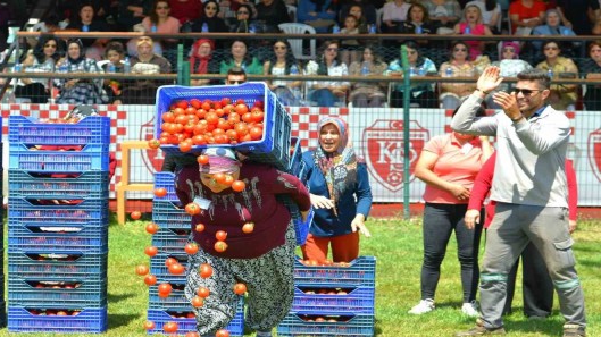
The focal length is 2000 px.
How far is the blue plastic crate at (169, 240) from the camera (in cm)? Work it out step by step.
Edge pixels: (151, 240), (192, 241)
Physical size ~ 31.5 cm
Size in the image = sqrt((192 - 151)**2 + (241 - 240)**2) = 41 px
Depth = focal length * physical size / size in the image = 2000 * 31.5 / 41 = 1536.6 cm
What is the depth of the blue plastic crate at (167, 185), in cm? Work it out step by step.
Edge pixels: (165, 171), (165, 200)
Physical size ~ 22.3 cm
Size in the image = 200 - 171 = 29 px
Depth = focal length * physical size / size in the image = 2000 * 22.3 / 29 = 1537.9 cm
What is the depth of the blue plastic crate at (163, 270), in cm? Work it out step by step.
Edge pixels: (149, 264), (187, 264)
Physical size ~ 28.7 cm
Size in the image = 187 - 149 = 38 px
Depth = focal length * physical size / size in the image = 2000 * 28.7 / 38 = 1510.5 cm
